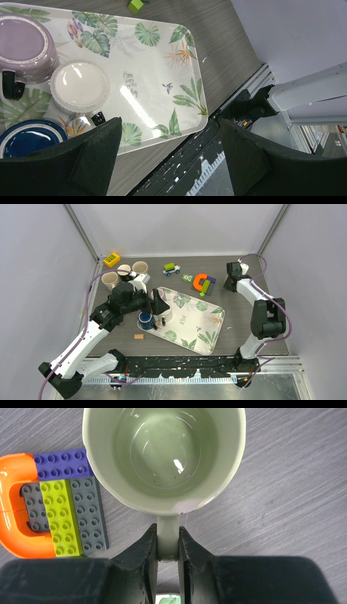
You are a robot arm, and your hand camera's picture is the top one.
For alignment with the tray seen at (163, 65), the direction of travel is left.
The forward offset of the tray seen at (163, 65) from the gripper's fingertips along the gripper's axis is 29cm.
